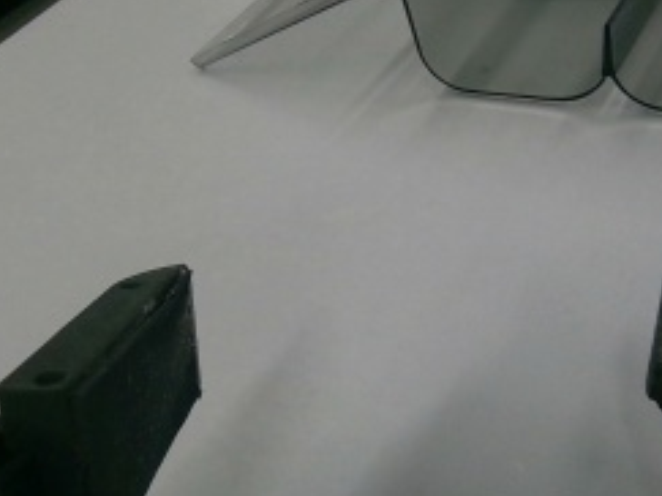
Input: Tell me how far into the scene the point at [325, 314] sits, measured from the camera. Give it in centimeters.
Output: I'd estimate 14.5 cm.
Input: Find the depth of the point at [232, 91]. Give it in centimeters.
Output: 23.9 cm, roughly.
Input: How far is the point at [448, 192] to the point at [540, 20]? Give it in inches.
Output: Somewhere around 2.0 in.
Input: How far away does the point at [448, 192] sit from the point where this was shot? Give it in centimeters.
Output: 16.0 cm.
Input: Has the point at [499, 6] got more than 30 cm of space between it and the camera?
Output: No.
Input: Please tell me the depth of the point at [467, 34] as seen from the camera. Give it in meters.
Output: Somewhere near 0.171 m.
